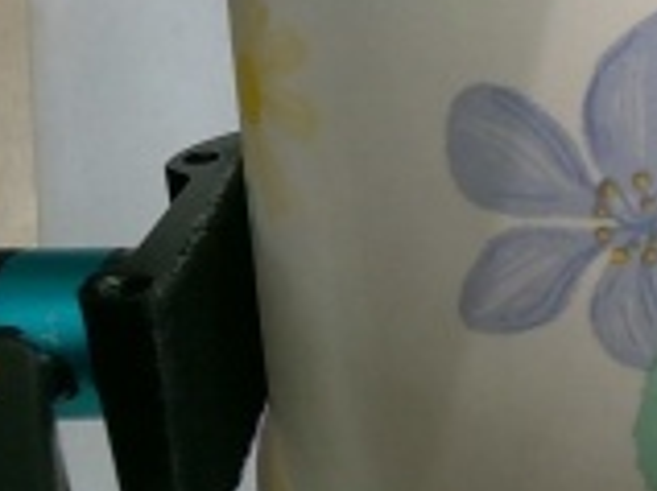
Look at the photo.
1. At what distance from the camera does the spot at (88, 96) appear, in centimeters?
~18.4 cm
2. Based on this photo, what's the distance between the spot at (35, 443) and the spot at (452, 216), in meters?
~0.033 m
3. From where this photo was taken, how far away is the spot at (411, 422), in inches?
~3.0 in
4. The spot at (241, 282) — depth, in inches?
~3.7 in
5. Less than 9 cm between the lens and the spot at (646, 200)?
yes
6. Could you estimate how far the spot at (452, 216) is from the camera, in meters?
~0.069 m
